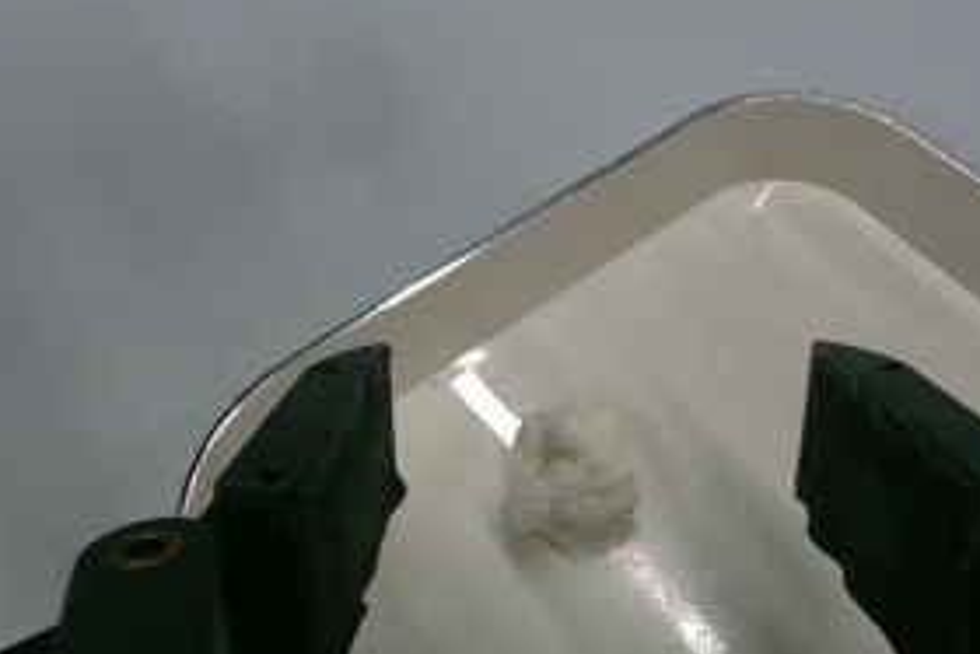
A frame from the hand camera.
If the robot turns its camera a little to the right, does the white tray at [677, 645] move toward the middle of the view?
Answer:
yes
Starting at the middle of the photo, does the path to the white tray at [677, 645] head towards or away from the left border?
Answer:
away from
